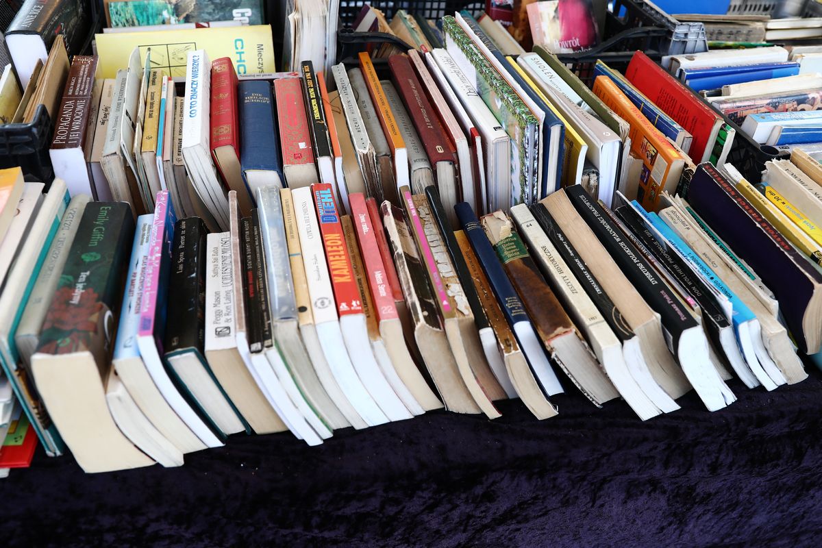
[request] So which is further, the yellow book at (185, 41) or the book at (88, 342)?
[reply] yellow book
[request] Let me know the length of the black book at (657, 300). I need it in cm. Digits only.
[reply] 21.5
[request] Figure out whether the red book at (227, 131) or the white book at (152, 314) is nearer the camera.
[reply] white book
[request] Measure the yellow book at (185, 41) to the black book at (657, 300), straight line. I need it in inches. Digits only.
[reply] 22.0
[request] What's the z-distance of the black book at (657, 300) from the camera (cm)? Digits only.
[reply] 60.5
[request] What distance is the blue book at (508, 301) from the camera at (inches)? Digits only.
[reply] 24.1
